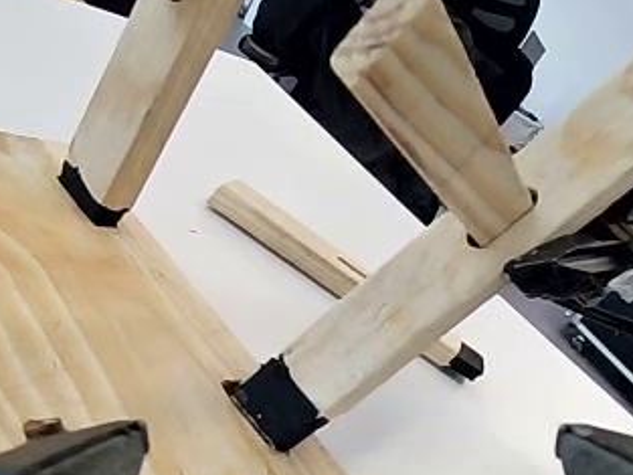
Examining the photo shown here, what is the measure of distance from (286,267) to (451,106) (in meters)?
0.266

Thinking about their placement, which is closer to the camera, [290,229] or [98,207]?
[98,207]

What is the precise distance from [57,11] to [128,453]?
0.567 metres

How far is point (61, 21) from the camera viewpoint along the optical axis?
22.34 inches

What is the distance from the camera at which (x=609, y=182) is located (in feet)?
0.741

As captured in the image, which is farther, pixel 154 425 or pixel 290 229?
pixel 290 229

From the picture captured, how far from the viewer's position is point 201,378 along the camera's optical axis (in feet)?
0.870

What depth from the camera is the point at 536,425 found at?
1.647ft

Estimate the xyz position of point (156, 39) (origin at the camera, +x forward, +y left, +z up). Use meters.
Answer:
(0.297, 0.069, 0.083)

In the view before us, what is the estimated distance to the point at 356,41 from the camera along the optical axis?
0.641 ft

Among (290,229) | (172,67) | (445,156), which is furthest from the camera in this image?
(290,229)

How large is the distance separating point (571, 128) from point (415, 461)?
0.664ft

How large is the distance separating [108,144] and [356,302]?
14.4 cm

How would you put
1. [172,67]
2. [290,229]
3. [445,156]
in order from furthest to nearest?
[290,229]
[172,67]
[445,156]

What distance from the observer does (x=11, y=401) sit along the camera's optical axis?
20.0cm

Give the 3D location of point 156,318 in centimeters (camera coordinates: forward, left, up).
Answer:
(28.3, 7.4, -3.7)

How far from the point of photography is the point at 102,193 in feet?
1.024

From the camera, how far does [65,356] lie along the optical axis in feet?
0.754

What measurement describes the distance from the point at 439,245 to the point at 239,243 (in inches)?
8.51

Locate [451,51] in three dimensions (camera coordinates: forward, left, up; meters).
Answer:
(0.194, -0.039, 0.052)

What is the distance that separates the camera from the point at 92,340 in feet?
0.806

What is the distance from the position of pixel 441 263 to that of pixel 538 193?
0.044 metres
